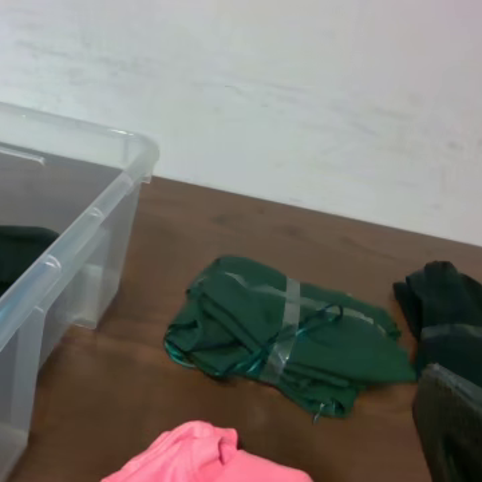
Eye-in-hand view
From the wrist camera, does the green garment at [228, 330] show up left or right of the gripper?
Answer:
Right.
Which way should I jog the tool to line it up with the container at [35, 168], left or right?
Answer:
Left.
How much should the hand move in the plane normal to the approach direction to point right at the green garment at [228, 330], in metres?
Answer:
Right: 0.020 metres and down: 0.119 metres.
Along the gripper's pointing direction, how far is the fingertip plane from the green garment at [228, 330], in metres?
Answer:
Around 0.188 metres.
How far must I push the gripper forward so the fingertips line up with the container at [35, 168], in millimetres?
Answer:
Around 283 millimetres.
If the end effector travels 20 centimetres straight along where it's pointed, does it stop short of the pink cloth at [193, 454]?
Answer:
No.
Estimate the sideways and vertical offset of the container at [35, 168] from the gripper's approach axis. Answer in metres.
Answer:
Left: 0.140 metres and down: 0.026 metres.
